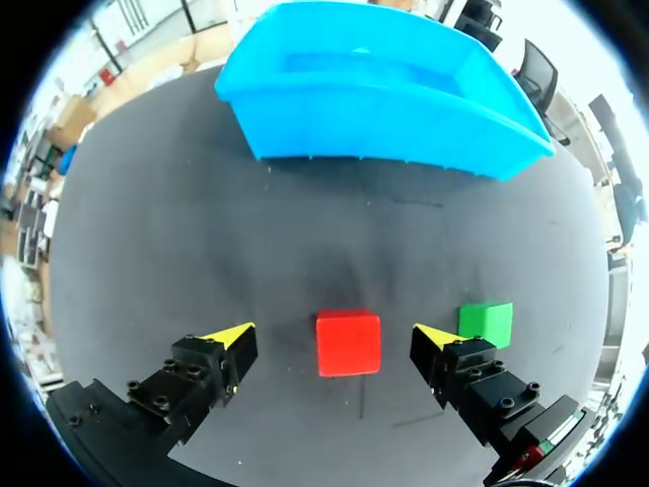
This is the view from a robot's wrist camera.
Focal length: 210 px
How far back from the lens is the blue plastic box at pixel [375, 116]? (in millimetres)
Somewhere near 96 millimetres.

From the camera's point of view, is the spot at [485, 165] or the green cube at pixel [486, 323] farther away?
The spot at [485, 165] is the more distant one.

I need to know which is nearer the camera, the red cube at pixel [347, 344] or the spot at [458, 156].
The nearer one is the red cube at pixel [347, 344].

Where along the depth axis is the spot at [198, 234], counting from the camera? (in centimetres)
Roughly 12.3 centimetres.

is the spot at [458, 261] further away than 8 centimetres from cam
yes

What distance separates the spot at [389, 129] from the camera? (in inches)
The depth is 4.2 inches.

